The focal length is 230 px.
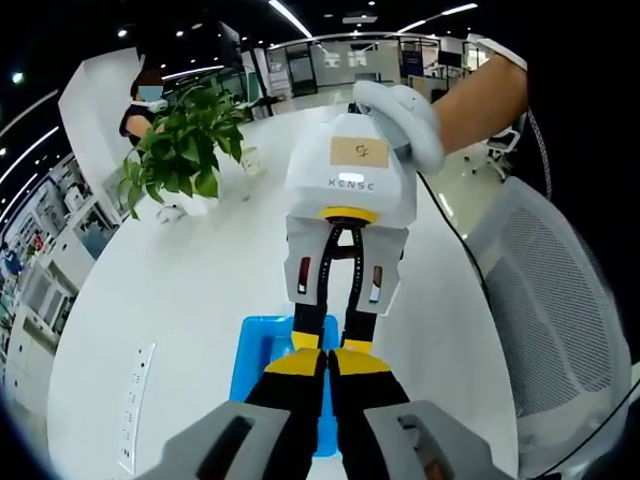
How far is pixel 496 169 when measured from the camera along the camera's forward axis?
176.6 cm

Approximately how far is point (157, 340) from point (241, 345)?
22.7 cm

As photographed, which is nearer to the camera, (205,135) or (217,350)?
(217,350)

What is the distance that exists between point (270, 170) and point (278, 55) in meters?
5.785

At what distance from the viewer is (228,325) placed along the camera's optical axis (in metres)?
0.326

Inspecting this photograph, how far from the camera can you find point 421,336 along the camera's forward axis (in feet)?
0.861

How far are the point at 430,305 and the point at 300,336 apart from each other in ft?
0.732

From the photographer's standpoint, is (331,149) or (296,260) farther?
(296,260)

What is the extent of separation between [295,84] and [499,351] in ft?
20.670

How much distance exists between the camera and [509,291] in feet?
0.888

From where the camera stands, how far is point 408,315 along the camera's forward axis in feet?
0.952

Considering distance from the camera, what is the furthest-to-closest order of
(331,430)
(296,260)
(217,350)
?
(217,350), (331,430), (296,260)

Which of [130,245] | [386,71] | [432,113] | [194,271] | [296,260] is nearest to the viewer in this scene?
[432,113]

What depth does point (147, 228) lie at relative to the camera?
62.9 centimetres

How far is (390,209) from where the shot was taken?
0.096m

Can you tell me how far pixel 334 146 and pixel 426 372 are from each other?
0.902ft

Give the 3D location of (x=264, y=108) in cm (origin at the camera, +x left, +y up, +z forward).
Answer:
(44.5, 104.8, 156.0)

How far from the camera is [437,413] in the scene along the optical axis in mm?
44

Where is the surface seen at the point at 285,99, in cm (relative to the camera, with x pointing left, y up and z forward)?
(93.5, 371.0, 511.2)

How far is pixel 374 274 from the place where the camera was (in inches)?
6.03

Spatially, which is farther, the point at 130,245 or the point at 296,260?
the point at 130,245

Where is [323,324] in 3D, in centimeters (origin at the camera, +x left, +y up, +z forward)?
(-0.3, -6.2, 15.9)

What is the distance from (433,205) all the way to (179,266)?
0.587m
